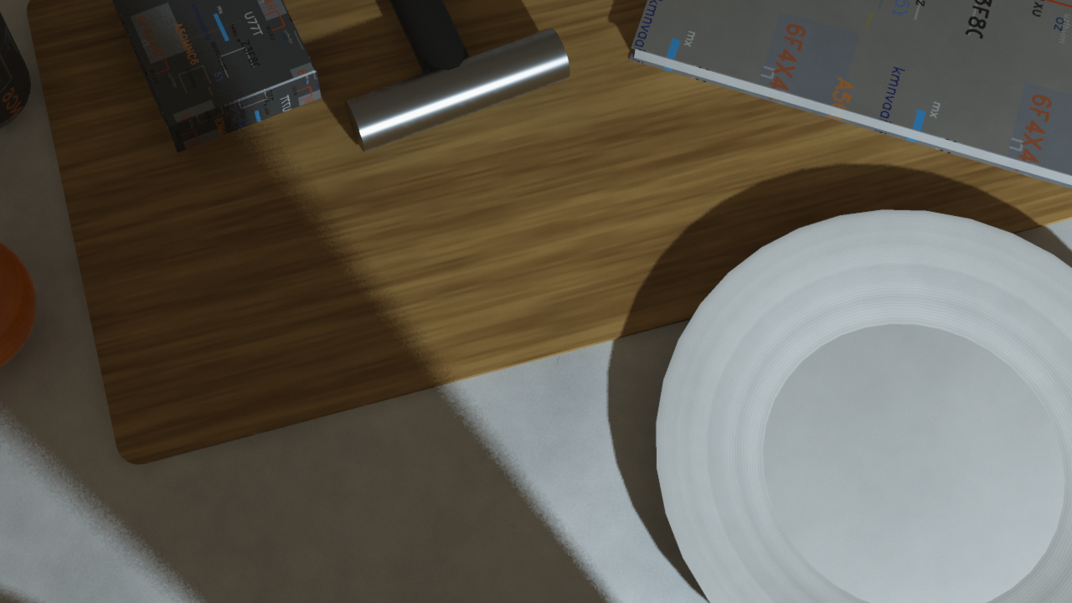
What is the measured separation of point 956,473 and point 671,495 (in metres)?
0.137

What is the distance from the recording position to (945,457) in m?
0.776

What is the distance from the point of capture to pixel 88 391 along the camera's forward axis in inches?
30.74

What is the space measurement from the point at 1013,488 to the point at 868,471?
68mm

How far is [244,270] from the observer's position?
2.639ft

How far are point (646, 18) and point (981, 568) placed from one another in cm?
31.7

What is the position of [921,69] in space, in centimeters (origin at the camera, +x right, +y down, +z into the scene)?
(19.5, -11.7, 84.5)

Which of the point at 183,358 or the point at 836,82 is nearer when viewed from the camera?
the point at 183,358

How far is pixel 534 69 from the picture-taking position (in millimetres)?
826

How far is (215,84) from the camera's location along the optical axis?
0.813 m

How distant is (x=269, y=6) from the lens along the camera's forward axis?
83.1 centimetres

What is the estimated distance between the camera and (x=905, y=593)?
0.751m

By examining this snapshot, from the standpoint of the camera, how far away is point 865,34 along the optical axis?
852mm

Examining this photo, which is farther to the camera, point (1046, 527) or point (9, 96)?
point (9, 96)

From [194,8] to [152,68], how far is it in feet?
0.127

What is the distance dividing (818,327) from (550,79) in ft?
0.594

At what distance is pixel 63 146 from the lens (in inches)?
32.58

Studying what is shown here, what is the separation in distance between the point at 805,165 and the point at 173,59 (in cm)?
31.6

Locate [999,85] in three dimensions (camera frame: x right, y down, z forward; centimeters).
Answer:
(23.4, -10.9, 84.2)

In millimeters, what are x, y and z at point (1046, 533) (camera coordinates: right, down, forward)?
(233, 106, 764)
